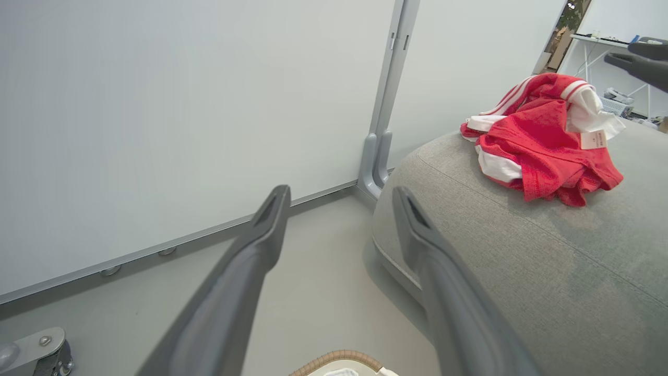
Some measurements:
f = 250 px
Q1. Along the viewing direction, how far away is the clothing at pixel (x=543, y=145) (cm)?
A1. ~36.6 centimetres

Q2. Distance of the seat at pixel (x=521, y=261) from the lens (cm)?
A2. ~33.6 centimetres

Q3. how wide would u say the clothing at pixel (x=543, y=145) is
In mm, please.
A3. ~168 millimetres

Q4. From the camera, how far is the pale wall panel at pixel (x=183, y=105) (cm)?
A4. ~42.8 centimetres

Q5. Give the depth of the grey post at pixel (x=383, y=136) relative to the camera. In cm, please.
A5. ~78.9 centimetres

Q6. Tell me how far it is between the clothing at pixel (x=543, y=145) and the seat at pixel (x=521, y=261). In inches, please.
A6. ~6.8 inches

